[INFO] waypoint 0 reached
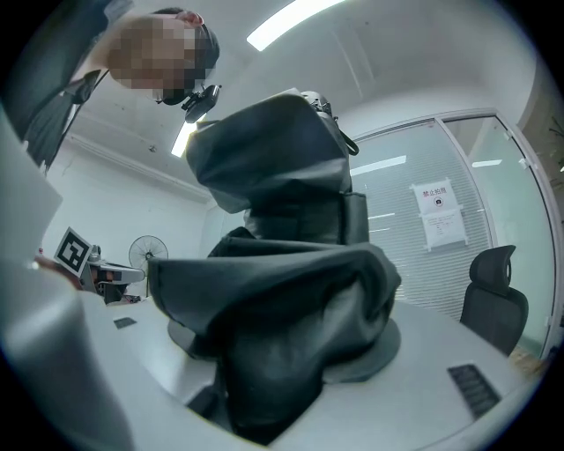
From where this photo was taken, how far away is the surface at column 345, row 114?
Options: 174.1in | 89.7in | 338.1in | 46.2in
46.2in
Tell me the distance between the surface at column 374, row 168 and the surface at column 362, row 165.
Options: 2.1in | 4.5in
4.5in
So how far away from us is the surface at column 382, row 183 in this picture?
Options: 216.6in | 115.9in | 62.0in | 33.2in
33.2in
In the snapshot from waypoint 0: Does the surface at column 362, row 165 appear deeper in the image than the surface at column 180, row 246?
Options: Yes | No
No
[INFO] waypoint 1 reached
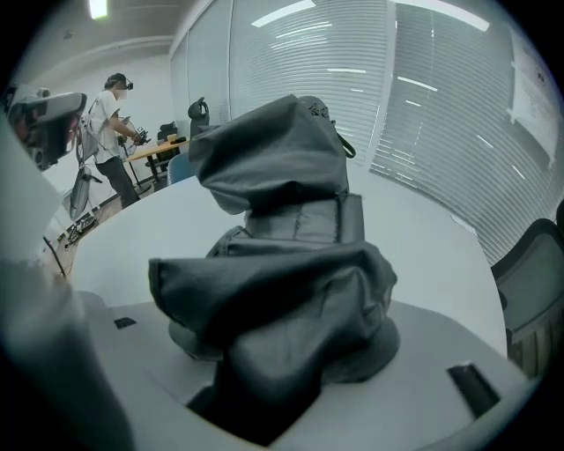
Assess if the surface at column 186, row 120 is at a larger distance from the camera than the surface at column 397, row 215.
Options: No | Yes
Yes
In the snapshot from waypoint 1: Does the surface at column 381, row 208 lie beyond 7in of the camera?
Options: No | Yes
Yes
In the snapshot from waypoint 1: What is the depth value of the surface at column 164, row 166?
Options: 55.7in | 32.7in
55.7in
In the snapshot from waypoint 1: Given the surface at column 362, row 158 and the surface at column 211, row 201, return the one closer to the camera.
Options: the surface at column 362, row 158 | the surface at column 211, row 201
the surface at column 211, row 201
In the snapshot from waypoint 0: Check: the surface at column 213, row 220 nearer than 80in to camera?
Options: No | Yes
No
